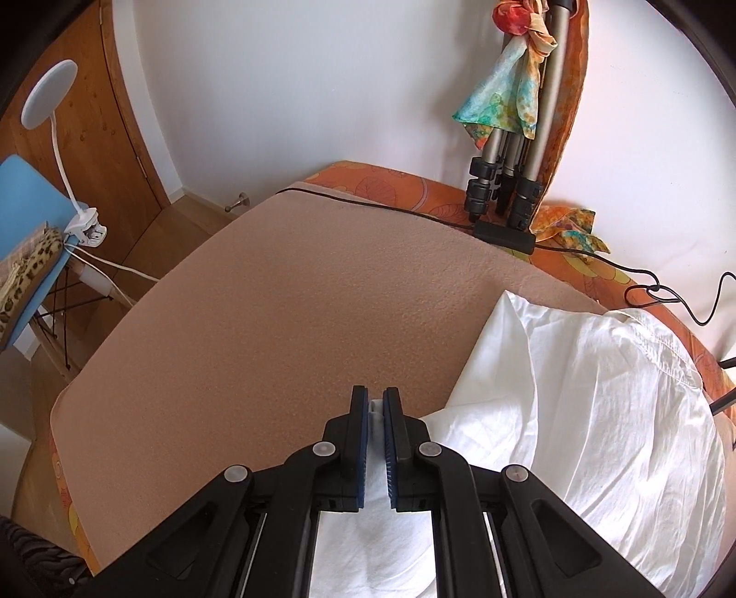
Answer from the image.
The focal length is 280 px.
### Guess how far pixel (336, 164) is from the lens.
16.0 inches

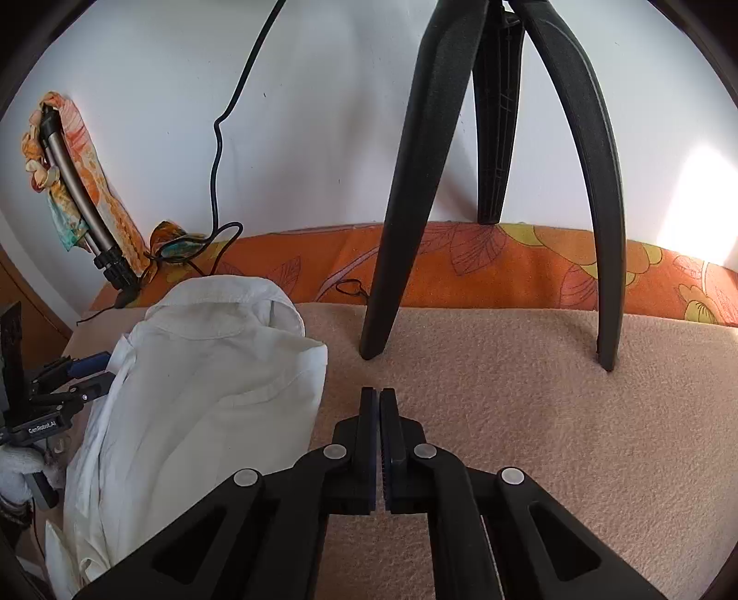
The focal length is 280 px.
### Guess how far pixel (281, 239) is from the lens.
8.4 inches

